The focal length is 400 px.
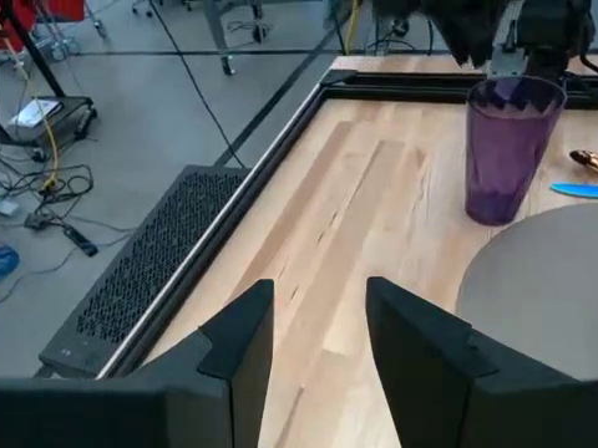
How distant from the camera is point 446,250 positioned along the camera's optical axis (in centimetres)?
49.1

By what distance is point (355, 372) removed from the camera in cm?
40.4

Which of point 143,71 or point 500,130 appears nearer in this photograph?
point 500,130

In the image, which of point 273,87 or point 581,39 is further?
point 273,87

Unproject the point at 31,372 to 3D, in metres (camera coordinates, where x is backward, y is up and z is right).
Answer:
(-1.437, -0.549, -0.986)

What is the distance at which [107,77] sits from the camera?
11.034ft

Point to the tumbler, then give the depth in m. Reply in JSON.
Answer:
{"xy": [512, 148], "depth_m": 0.423}

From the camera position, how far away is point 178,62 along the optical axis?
3302mm

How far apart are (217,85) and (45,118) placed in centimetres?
116.6

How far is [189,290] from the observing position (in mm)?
514

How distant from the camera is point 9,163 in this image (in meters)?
2.59

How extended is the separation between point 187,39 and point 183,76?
0.80 meters

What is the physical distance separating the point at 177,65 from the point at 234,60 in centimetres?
50.9

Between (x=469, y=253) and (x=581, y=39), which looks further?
(x=581, y=39)

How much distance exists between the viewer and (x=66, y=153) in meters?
2.56

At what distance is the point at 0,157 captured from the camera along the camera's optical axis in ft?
8.75

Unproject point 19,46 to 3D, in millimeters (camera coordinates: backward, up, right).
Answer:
(-3160, 1433, -2258)

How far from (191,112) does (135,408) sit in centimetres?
282.1
